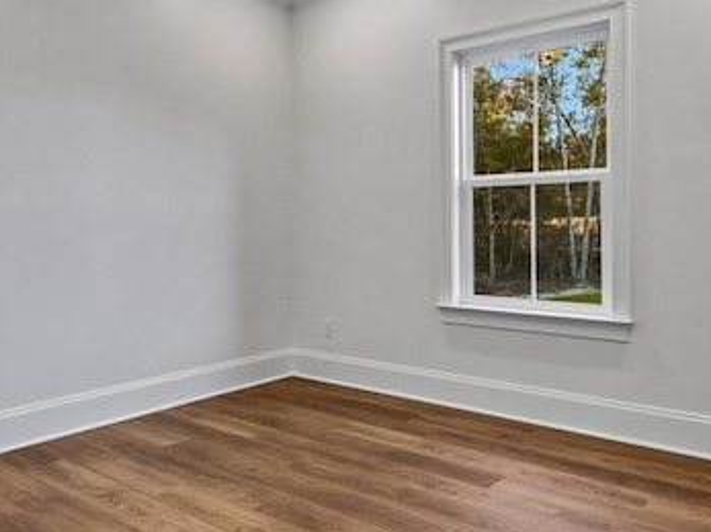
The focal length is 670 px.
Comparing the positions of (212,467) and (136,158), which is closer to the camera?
(212,467)

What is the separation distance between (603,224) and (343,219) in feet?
5.50

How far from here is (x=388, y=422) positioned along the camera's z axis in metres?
3.60

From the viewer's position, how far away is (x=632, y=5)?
10.0ft

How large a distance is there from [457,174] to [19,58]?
2.36m

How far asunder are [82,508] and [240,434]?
94 cm

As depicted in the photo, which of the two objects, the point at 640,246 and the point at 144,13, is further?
the point at 144,13

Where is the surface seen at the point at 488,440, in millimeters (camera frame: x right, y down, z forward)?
(649, 836, 3271)

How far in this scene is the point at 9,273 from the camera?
3.27m

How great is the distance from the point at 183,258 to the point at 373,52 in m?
1.73

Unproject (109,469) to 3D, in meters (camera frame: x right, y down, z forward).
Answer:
(-1.05, 0.86, 3.01)

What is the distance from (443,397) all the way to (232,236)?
65.0 inches

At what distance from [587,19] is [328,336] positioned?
8.21 feet

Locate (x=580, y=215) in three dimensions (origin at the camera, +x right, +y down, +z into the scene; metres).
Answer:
(1.19, -0.27, 3.45)

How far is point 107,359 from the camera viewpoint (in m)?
3.69

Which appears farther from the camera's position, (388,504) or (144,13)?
(144,13)

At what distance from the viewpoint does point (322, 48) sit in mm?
4401

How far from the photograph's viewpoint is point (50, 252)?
342cm

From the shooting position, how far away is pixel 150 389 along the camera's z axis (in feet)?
12.7

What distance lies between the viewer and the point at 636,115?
121 inches

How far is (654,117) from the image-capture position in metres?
3.04

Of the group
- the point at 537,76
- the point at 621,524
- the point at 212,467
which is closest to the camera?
the point at 621,524

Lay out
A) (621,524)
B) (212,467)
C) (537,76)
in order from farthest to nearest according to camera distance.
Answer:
(537,76)
(212,467)
(621,524)
